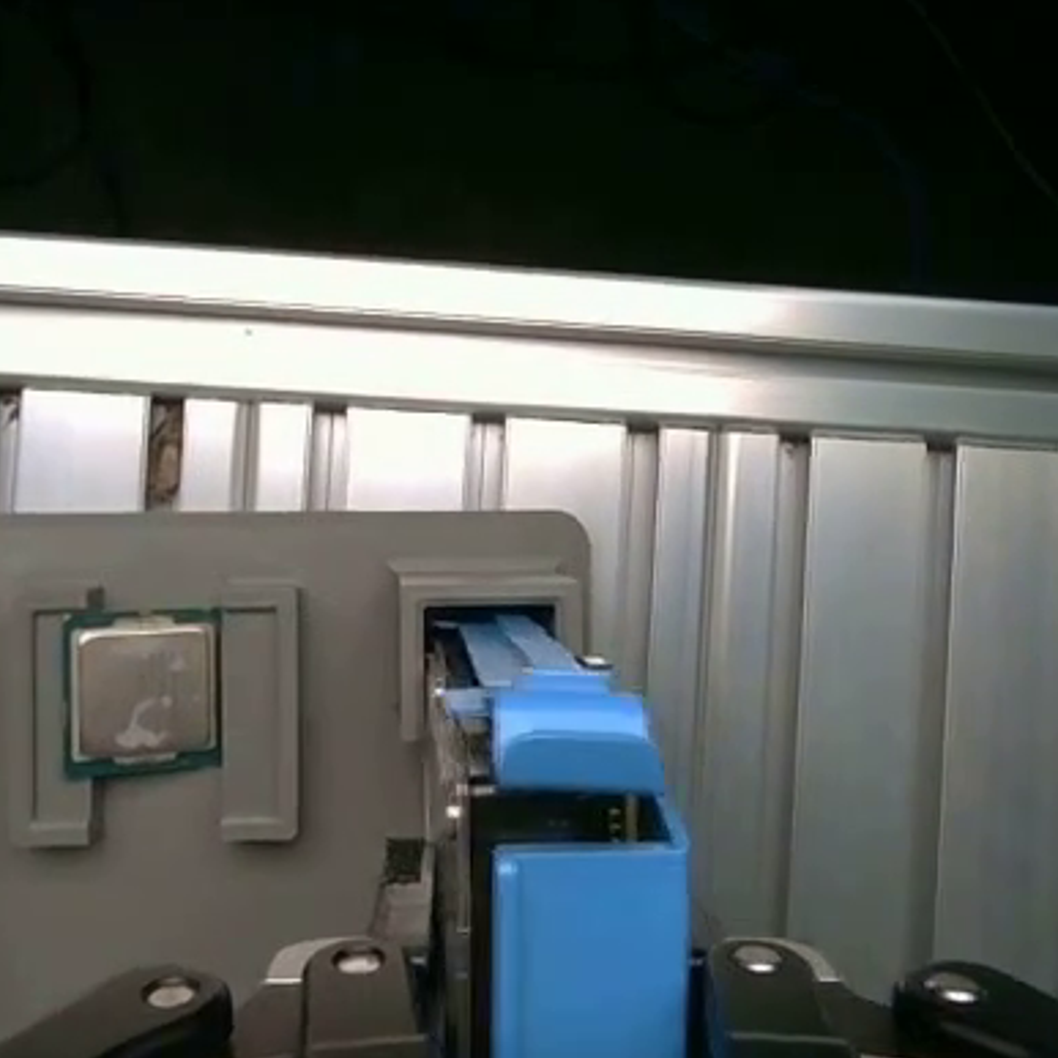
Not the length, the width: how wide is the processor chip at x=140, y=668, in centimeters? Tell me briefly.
Just about 3.3 centimetres.
